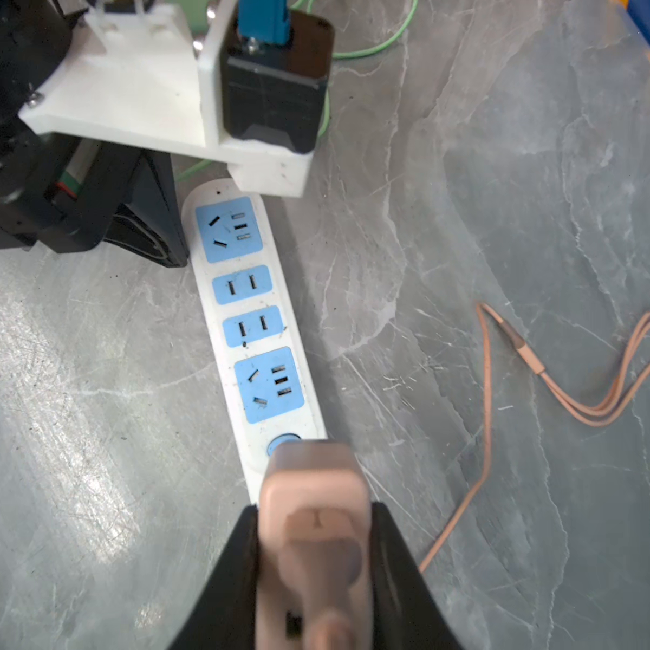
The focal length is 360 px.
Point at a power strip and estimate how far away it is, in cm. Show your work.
Pixel: (239, 276)
Opposite edges: (213, 347), (296, 325)
Size in the image = sqrt((296 - 213)^2 + (347 - 325)^2) = 86 px
Actual size ≈ 5.0 cm
Depth = focal length * actual size / size in the image = 360 * 5.0 / 86 = 20.9 cm
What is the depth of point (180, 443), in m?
0.227
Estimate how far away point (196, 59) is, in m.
0.108
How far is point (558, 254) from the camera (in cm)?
28.6
